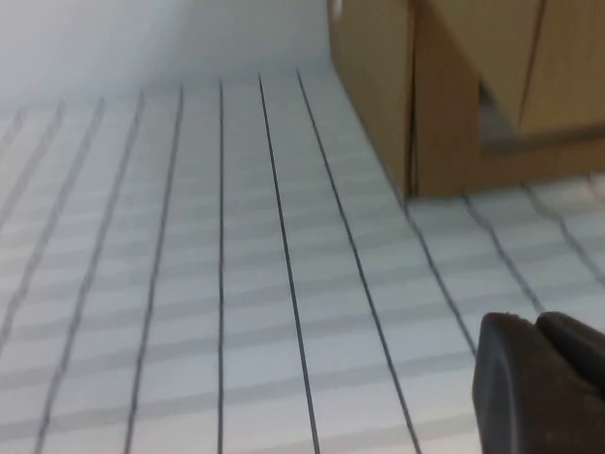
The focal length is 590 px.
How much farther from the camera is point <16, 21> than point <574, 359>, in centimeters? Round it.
55 cm
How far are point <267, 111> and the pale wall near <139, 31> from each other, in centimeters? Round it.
18 cm
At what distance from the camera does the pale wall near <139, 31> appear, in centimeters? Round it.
67 cm
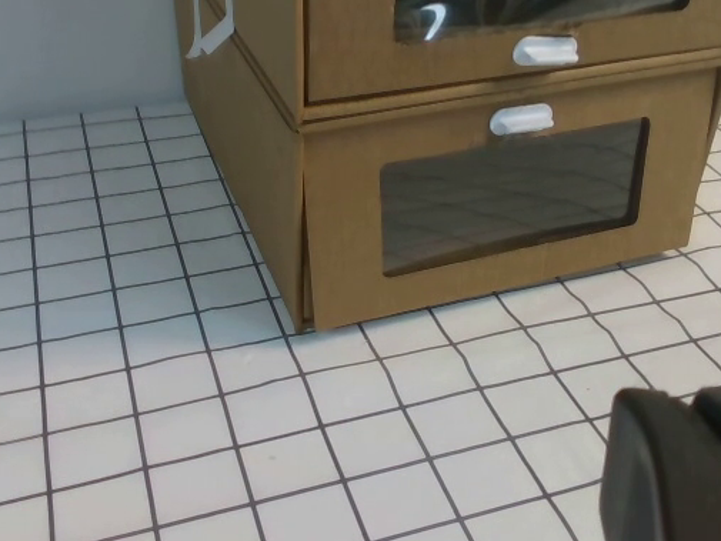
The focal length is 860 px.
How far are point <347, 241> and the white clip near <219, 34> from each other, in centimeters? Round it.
17 cm
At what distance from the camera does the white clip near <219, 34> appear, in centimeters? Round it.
56 cm
